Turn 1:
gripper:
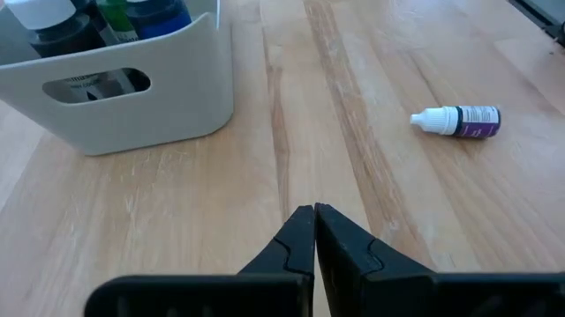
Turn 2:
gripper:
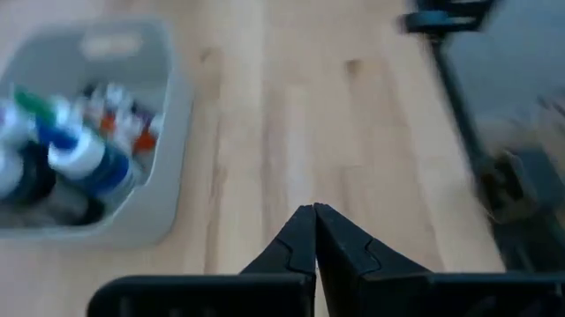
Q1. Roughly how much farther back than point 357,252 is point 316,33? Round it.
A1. The depth of point 316,33 exceeds that of point 357,252 by 28 centimetres.

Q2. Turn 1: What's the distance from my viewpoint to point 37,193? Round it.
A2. From the look of it, point 37,193 is 19 centimetres from the camera.

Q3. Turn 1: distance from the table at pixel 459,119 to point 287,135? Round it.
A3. The real-world distance between the table at pixel 459,119 and point 287,135 is approximately 10 centimetres.

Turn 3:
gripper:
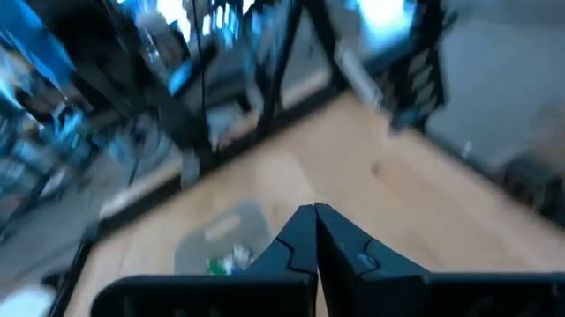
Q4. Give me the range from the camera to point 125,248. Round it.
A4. The distance between the lens and point 125,248 is 62 centimetres.

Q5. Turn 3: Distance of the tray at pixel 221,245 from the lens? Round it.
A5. From where the picture was taken, the tray at pixel 221,245 is about 39 centimetres away.

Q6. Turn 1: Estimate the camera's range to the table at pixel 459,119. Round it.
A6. The table at pixel 459,119 has a depth from the camera of 17 centimetres.

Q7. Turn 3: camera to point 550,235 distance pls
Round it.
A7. Point 550,235 sits 27 centimetres from the camera.

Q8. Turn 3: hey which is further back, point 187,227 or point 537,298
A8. Of the pair point 187,227 and point 537,298, the one farther out is point 187,227.

